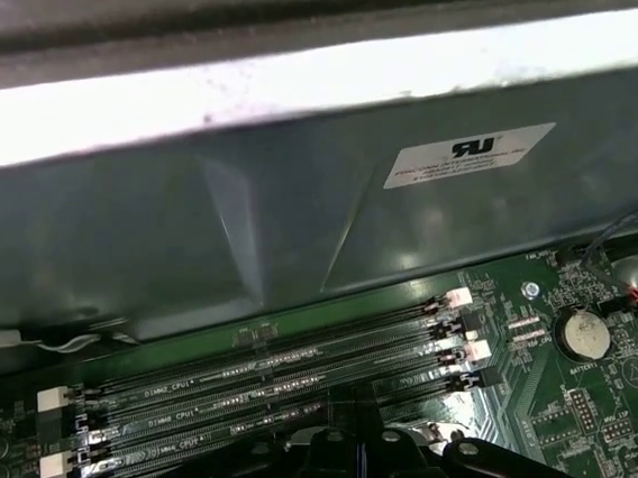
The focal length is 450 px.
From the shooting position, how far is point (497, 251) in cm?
18.5

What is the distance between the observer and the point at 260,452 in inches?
4.12

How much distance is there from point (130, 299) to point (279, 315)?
65 millimetres

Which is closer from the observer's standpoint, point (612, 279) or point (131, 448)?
point (131, 448)

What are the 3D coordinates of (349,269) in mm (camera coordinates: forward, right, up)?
(150, 10, -10)

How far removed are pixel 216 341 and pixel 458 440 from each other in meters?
0.097

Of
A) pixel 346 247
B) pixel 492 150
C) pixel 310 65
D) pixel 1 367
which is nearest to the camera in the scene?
pixel 310 65

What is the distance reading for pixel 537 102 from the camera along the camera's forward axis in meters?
0.069

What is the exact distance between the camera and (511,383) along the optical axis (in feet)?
0.587

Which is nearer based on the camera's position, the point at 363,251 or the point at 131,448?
the point at 363,251

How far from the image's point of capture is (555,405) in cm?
17.8

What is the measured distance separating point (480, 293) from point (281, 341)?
0.284 ft

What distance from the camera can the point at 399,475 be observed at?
92mm

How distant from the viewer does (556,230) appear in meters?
0.174

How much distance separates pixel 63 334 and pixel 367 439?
0.102m

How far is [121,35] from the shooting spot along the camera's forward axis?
3.7 cm

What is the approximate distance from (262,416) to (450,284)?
9.3 centimetres

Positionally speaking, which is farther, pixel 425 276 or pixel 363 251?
pixel 425 276

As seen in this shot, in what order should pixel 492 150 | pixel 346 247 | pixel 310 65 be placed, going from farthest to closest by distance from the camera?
1. pixel 346 247
2. pixel 492 150
3. pixel 310 65

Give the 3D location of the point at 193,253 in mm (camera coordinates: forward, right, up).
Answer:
(100, -28, -3)

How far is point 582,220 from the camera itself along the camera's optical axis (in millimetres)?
166

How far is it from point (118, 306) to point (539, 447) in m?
0.163

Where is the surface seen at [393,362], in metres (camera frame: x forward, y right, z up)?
(0.175, 0.029, -0.049)
